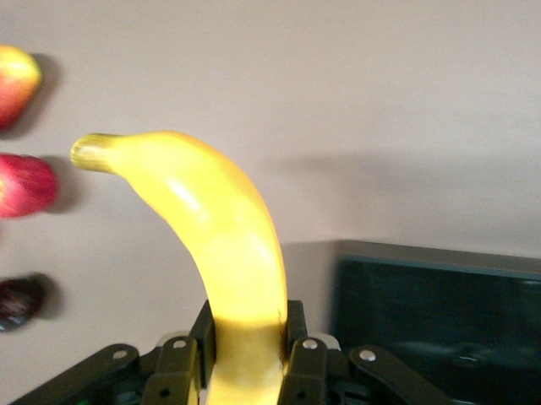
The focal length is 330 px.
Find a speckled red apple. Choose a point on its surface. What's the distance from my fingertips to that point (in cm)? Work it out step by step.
Where the fingertips would meet: pixel (252, 329), depth ≈ 16.4 cm
Speckled red apple: pixel (29, 185), depth ≈ 33.8 cm
Forward = object depth - fingertip depth = 33.8 - 16.4 = 17.4 cm
Right of the fingertips ≈ -24.4 cm
Down from the fingertips ≈ -8.4 cm
Distance = √(forward² + right² + down²) = √(17.4² + (-24.4)² + (-8.4)²) = 31.1 cm
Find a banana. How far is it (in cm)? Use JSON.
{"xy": [199, 191], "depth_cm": 13.1}
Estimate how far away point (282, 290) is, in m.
0.14
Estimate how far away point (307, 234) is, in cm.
35.1
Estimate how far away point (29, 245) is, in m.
0.40
